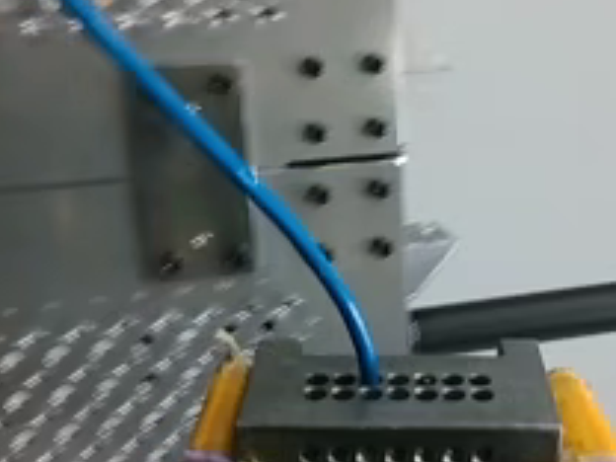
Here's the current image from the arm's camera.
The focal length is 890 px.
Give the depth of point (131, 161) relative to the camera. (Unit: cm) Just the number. 41.9
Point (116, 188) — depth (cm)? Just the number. 42.1
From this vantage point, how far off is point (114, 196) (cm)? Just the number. 42.2
